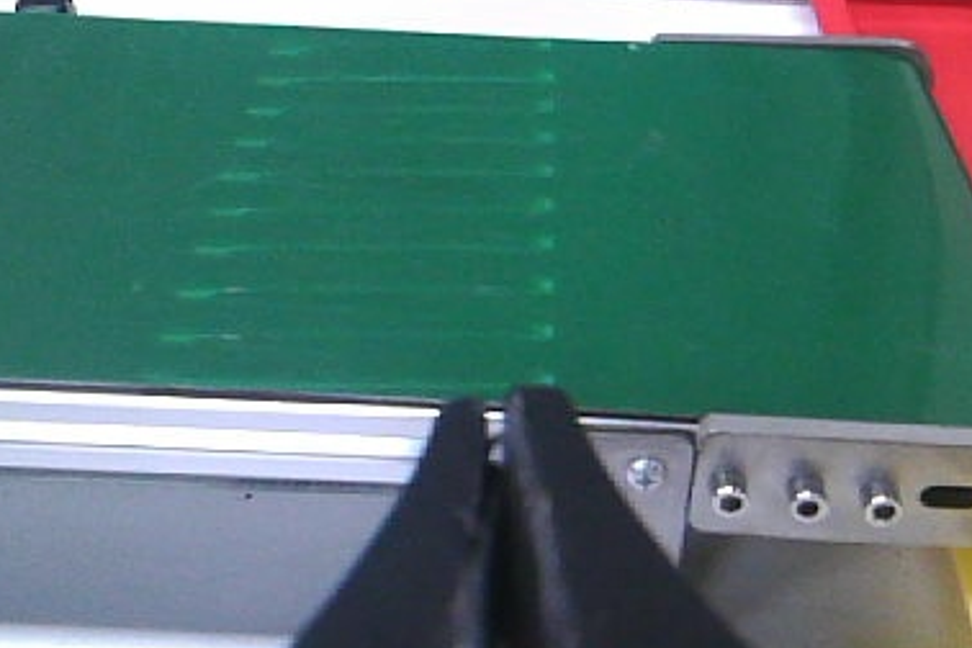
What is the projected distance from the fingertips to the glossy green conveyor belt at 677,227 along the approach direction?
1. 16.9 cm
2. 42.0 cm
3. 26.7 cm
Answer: 1. 16.9 cm
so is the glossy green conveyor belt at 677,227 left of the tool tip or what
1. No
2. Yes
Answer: 1. No
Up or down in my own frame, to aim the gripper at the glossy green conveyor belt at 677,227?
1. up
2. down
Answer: 2. down
